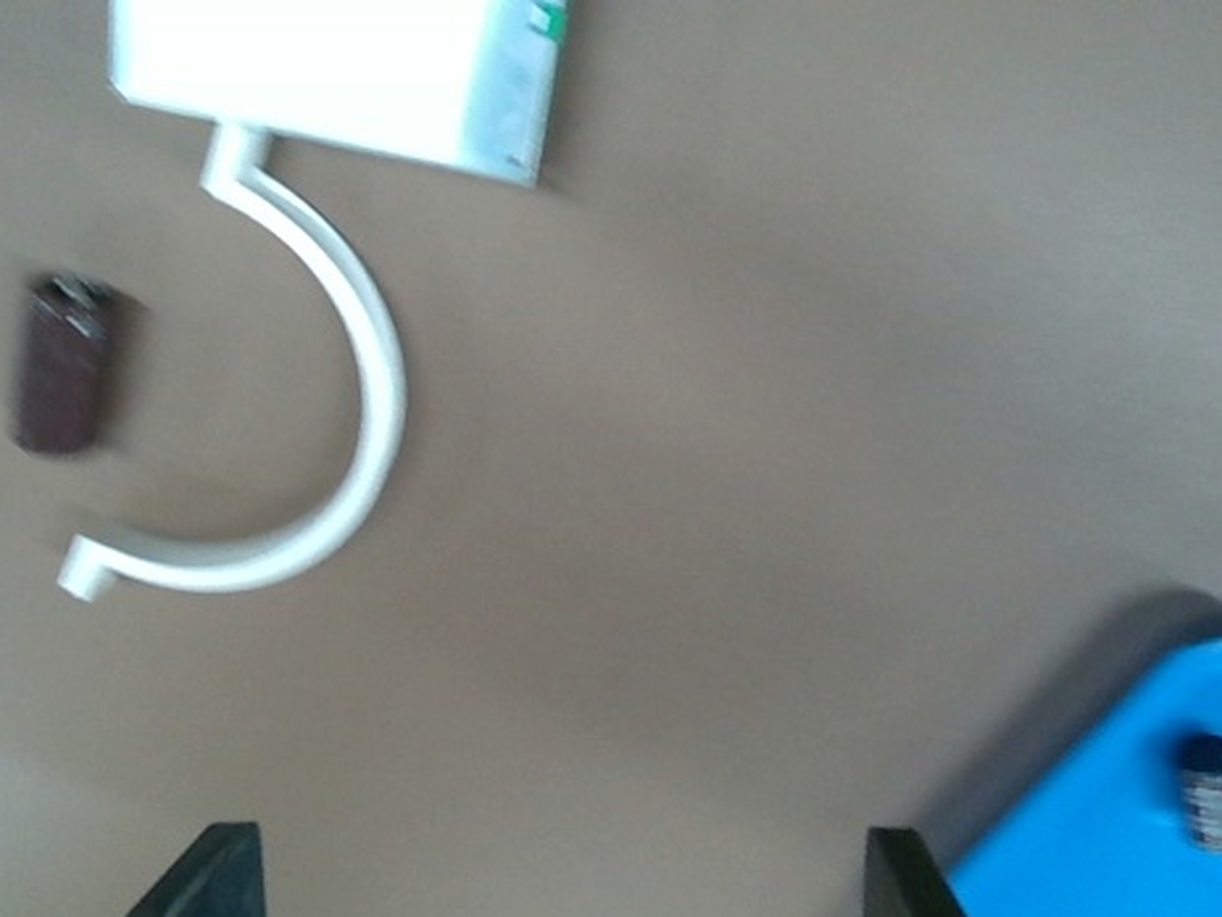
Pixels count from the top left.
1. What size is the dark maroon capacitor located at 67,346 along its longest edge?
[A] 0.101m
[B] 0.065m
[B]
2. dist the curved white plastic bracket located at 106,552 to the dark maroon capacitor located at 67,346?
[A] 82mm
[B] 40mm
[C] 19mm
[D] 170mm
[A]
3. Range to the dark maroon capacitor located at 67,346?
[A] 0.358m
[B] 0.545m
[A]
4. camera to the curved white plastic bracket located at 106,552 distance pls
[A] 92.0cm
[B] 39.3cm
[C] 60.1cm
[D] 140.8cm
[B]
